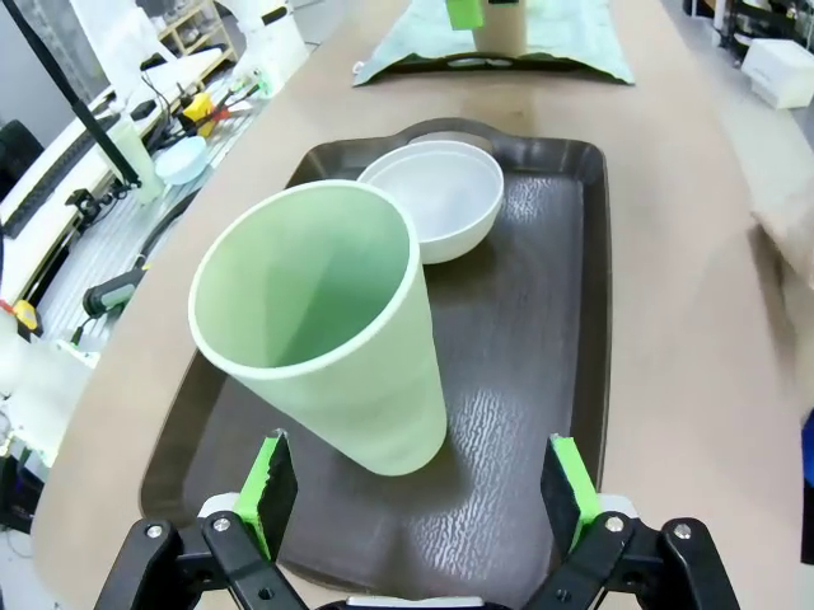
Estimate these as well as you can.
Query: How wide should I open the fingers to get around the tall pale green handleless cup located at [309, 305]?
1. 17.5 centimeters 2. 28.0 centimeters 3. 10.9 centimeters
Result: 3
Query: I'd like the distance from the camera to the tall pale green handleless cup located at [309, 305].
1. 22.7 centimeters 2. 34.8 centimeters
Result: 1
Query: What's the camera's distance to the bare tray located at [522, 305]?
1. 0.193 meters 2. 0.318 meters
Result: 2
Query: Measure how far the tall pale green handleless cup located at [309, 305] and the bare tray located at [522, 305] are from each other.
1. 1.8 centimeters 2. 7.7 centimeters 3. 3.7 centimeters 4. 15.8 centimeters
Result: 4
